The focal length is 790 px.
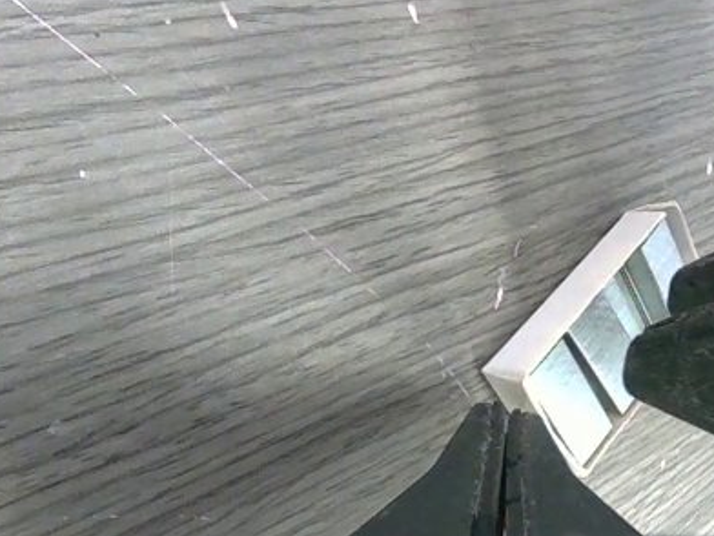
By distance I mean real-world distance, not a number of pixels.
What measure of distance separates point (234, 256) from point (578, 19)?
0.303 feet

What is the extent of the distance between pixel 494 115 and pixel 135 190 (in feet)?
0.231

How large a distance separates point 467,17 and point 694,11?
0.241ft

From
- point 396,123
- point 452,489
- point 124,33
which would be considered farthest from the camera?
point 396,123

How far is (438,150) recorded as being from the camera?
0.151 m

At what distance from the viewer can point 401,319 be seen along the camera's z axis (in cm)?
14.8

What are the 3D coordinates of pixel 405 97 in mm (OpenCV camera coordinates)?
(9, -31, 147)

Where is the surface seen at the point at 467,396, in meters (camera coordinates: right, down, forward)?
(0.022, 0.026, 0.156)

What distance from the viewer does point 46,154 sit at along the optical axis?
119 mm

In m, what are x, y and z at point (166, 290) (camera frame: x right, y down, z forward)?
(-0.028, 0.004, 0.127)

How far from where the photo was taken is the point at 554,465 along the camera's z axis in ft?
0.352

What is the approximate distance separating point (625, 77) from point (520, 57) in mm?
33

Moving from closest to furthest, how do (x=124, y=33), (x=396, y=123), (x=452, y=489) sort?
(x=452, y=489), (x=124, y=33), (x=396, y=123)

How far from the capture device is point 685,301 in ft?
0.505

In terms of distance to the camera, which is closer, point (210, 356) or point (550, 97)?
point (210, 356)

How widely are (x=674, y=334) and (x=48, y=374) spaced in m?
0.099

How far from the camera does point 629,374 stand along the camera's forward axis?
14.1 centimetres

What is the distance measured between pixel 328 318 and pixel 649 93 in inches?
3.88

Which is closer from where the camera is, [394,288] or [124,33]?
[124,33]

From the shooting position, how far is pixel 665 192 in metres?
0.186

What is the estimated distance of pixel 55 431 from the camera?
0.119 m

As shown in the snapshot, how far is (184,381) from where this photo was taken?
0.129 metres

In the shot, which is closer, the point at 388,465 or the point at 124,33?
the point at 124,33
